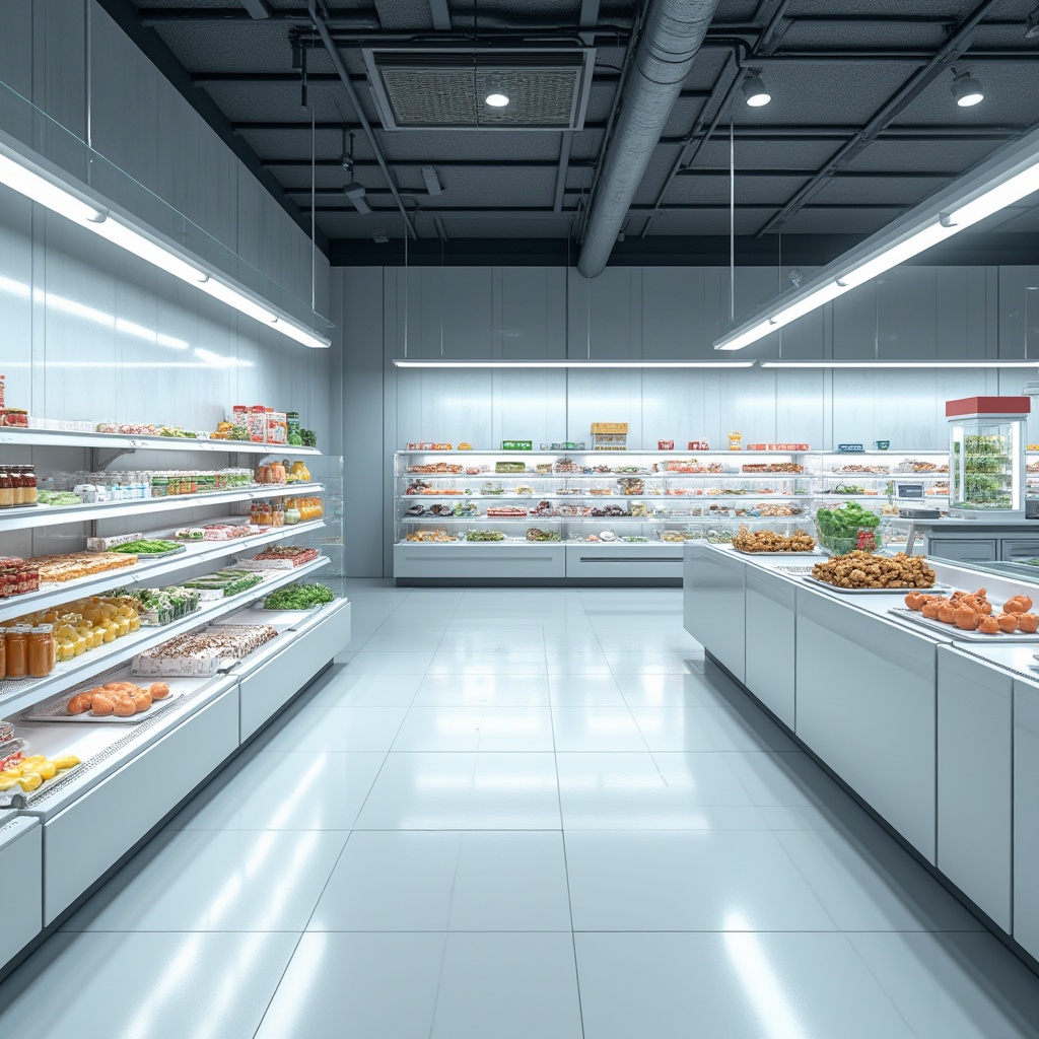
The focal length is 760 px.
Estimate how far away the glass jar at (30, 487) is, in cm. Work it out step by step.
Endpoints: (28, 465), (30, 505)
True size ≈ 15.5 cm
Size in the image = √((30 - 28)² + (505 - 465)²) = 40 px
Distance from the camera = focal length · true size / size in the image = 760 · 15.5 / 40 = 294.5 cm
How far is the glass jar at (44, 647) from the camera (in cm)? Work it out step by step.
Endpoints: (42, 623), (42, 677)
True size ≈ 21.1 cm
Size in the image = 677 - 623 = 54 px
Distance from the camera = focal length · true size / size in the image = 760 · 21.1 / 54 = 297.0 cm
